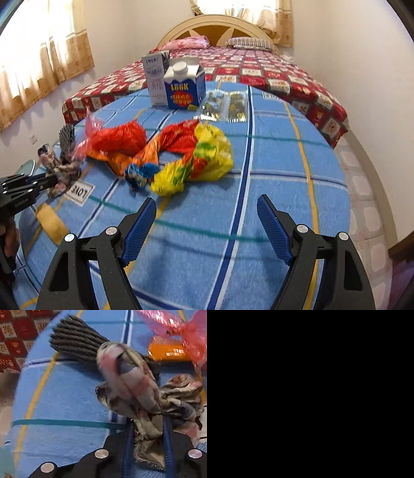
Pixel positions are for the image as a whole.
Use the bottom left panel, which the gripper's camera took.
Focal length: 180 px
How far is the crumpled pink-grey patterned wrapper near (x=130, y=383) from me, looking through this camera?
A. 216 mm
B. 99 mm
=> B
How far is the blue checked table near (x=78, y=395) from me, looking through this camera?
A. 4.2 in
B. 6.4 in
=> B
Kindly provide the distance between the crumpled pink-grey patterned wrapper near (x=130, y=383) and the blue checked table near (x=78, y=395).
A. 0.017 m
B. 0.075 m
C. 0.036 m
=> B
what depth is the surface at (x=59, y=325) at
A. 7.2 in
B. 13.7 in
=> A
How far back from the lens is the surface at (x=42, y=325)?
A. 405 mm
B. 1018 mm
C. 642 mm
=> C
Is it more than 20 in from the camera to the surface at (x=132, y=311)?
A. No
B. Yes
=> A
